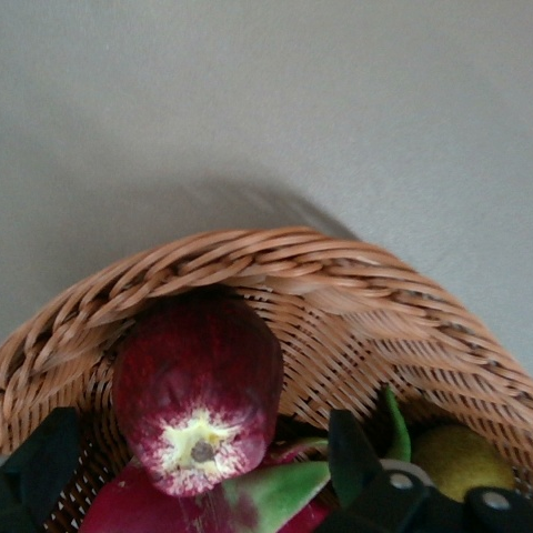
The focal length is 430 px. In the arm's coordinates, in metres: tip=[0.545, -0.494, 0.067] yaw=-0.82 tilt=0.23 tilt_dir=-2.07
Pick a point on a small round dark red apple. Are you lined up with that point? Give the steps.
Small round dark red apple: at (198, 380)
Where the gripper would land: (203, 434)
Error right in the image: about -0.001 m
Error up in the image: about 0.031 m
Image right, in the arm's axes = (cos(yaw), sin(yaw)) = (cos(-0.82), sin(-0.82)) = (0.682, -0.731)
Image up, in the arm's axes = (-sin(yaw), cos(yaw)) = (0.731, 0.682)
Move = error right * image right + error up * image up = -0.001 * (0.682, -0.731) + 0.031 * (0.731, 0.682) = (0.022, 0.022) m
Target = tip + move = (0.545, -0.494) + (0.022, 0.022) = (0.567, -0.472) m
Length of the move = sqrt(0.022^2 + 0.022^2) = 0.031 m
Lined up (within 0.02 m)? 0.031 >= 0.02, so no
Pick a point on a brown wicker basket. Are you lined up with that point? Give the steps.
Brown wicker basket: at (361, 322)
Where the gripper would land: (203, 434)
Error right in the image: about 0.078 m
Error up in the image: about 0.020 m
Image right, in the arm's axes = (cos(yaw), sin(yaw)) = (cos(-0.82), sin(-0.82)) = (0.682, -0.731)
Image up, in the arm's axes = (-sin(yaw), cos(yaw)) = (0.731, 0.682)
Move = error right * image right + error up * image up = 0.078 * (0.682, -0.731) + 0.020 * (0.731, 0.682) = (0.068, -0.043) m
Target = tip + move = (0.545, -0.494) + (0.068, -0.043) = (0.613, -0.537) m
Length of the move = sqrt(0.068^2 + (-0.043)^2) = 0.080 m
Lined up (within 0.02 m)? 0.080 >= 0.02, so no
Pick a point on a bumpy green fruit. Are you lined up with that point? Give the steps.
Bumpy green fruit: at (456, 458)
Where the gripper would land: (203, 434)
Error right in the image: about 0.124 m
Error up in the image: about -0.046 m
Image right, in the arm's axes = (cos(yaw), sin(yaw)) = (cos(-0.82), sin(-0.82)) = (0.682, -0.731)
Image up, in the arm's axes = (-sin(yaw), cos(yaw)) = (0.731, 0.682)
Move = error right * image right + error up * image up = 0.124 * (0.682, -0.731) + (-0.046) * (0.731, 0.682) = (0.051, -0.122) m
Target = tip + move = (0.545, -0.494) + (0.051, -0.122) = (0.596, -0.616) m
Length of the move = sqrt(0.051^2 + (-0.122)^2) = 0.132 m
Lined up (within 0.02 m)? 0.132 >= 0.02, so no
